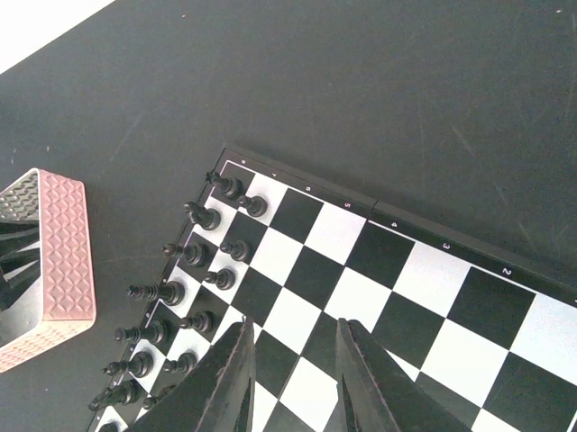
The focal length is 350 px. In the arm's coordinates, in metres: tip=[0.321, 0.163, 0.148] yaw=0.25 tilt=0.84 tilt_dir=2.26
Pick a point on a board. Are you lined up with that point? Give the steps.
Board: pixel (478, 324)
Spot straight below the gripper: (387, 329)
Gap right in the picture ~ 0.046 m
Gap up in the picture ~ 0.003 m
Picture right, in the arm's axes = (cos(yaw), sin(yaw)) = (cos(0.25), sin(0.25)) = (0.969, 0.247)
Picture up, in the arm's axes = (-sin(yaw), cos(yaw)) = (-0.247, 0.969)
Move = gap right * picture right + gap up * picture up = 0.046 * (0.969, 0.247) + 0.003 * (-0.247, 0.969) = (0.044, 0.014) m
Goal = tip + move = (0.321, 0.163) + (0.044, 0.014) = (0.365, 0.177) m
Distance to move = sqrt(0.044**2 + 0.014**2) = 0.046 m
Lined up (within 0.02 m)? 0.046 >= 0.02, so no
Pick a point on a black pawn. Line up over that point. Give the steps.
Black pawn: pixel (255, 204)
Spot straight below the gripper: (387, 329)
Gap right in the picture ~ -0.085 m
Gap up in the picture ~ 0.085 m
Picture right, in the arm's axes = (cos(yaw), sin(yaw)) = (cos(0.25), sin(0.25)) = (0.969, 0.247)
Picture up, in the arm's axes = (-sin(yaw), cos(yaw)) = (-0.247, 0.969)
Move = gap right * picture right + gap up * picture up = -0.085 * (0.969, 0.247) + 0.085 * (-0.247, 0.969) = (-0.103, 0.061) m
Goal = tip + move = (0.321, 0.163) + (-0.103, 0.061) = (0.218, 0.224) m
Distance to move = sqrt((-0.103)**2 + 0.061**2) = 0.120 m
Lined up before the move (within 0.02 m)? 0.120 >= 0.02, so no
